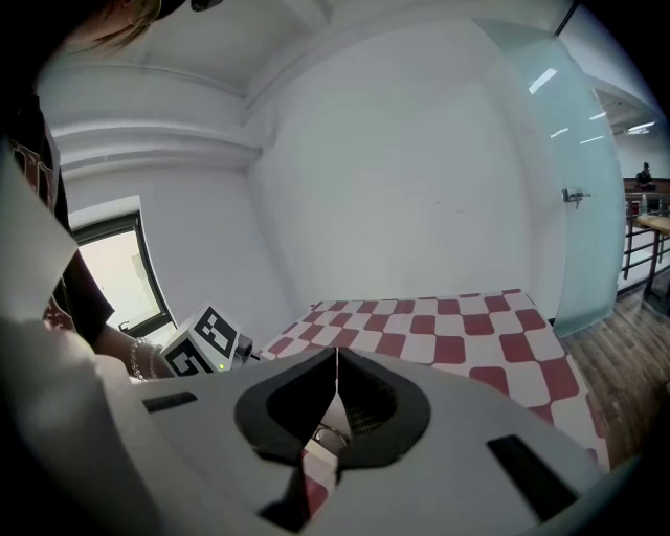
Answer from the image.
Check the photo: how much farther is pixel x=371, y=225 than pixel x=444, y=353? Give it in m. Round it.
Roughly 0.77 meters
What depth does the camera see pixel x=365, y=237 at? Give it in m. Round it.
Roughly 1.09 meters
distance camera pixel x=414, y=134
Give it in m. Round it.
Roughly 0.72 meters
is pixel x=422, y=166 behind pixel x=341, y=140 depth-wise
Answer yes or no.
No
Less than 0.5 meters from the camera: is that where pixel x=341, y=263 is? Answer yes or no.
No
Please estimate how far pixel x=365, y=237 lies from pixel x=444, y=353. Give it in m. Round it.
Roughly 0.91 meters
